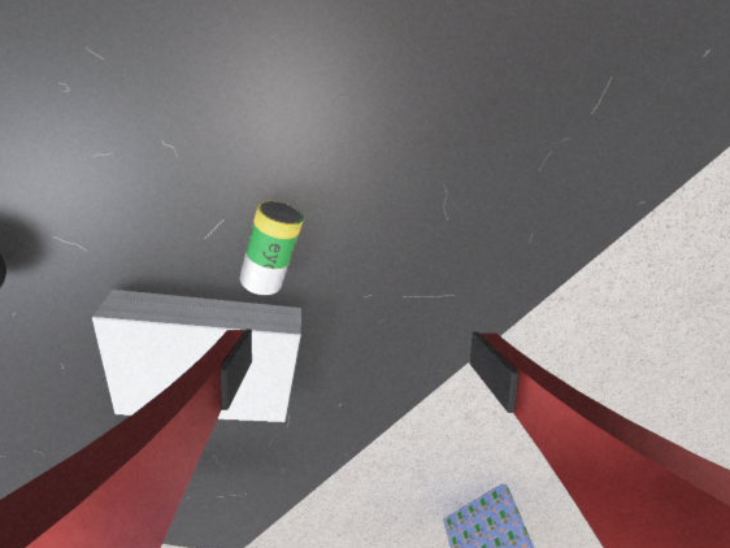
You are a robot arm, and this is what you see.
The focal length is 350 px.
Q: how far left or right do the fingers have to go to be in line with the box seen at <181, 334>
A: Left: 10.6 centimetres
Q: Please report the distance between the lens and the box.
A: 21.8 centimetres
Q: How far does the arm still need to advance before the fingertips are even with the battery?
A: 7.2 centimetres
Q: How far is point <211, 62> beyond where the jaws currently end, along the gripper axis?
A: 6.1 centimetres
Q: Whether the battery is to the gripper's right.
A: No
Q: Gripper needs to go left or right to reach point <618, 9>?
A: Right
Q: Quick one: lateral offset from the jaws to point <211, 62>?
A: Left: 6.8 centimetres
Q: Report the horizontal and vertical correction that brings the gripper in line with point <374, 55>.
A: Right: 1.0 centimetres; up: 11.9 centimetres
